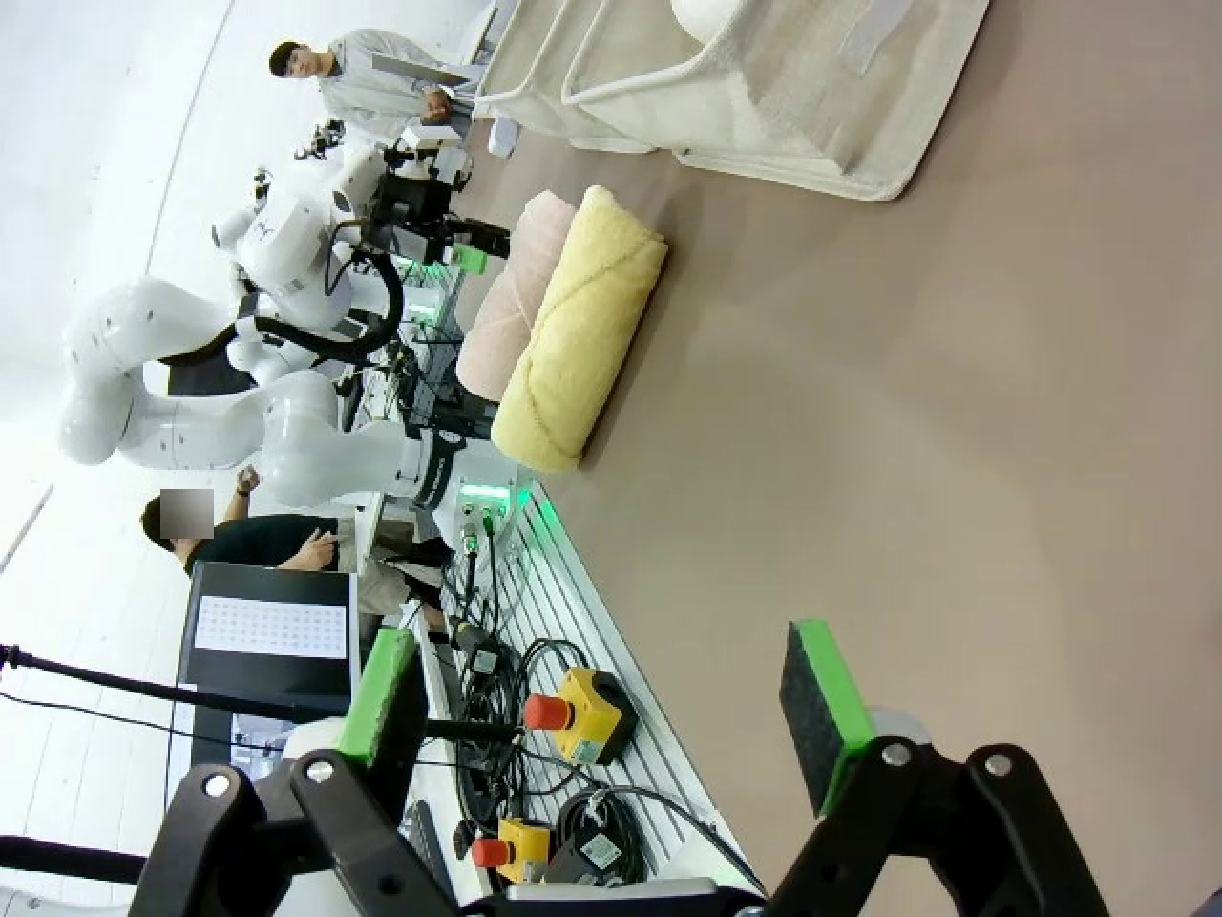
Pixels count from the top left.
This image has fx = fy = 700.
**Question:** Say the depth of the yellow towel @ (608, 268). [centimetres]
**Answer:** Approximately 50.1 cm.

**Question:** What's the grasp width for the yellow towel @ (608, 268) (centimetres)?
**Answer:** Approximately 7.2 cm.

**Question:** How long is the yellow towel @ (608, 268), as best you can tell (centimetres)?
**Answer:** Approximately 21.8 cm.

